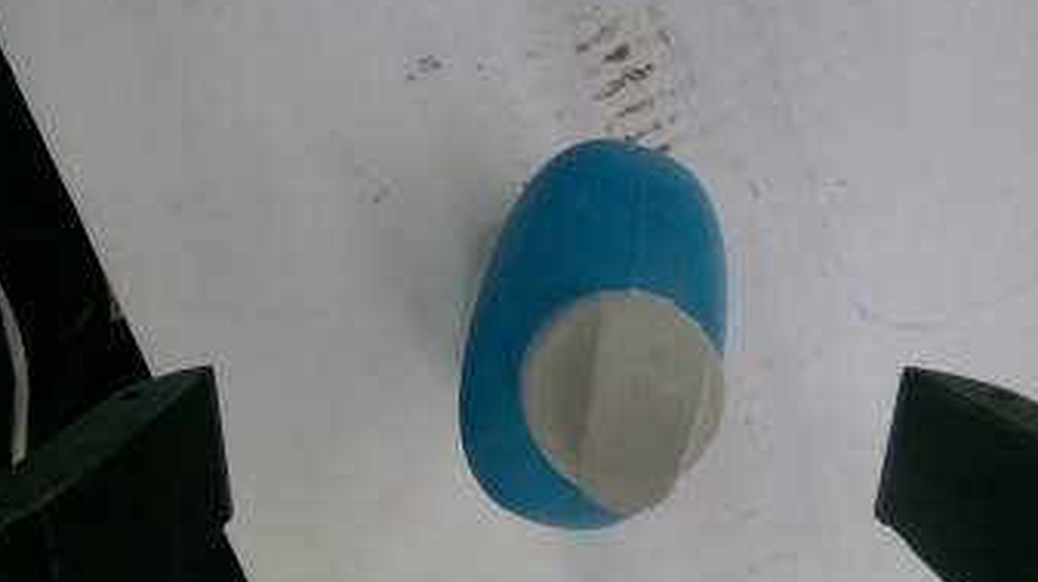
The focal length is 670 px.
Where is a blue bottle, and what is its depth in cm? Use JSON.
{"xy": [592, 398], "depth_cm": 9.7}
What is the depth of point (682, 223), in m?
0.133
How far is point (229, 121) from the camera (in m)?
0.279
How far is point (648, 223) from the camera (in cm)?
12.9
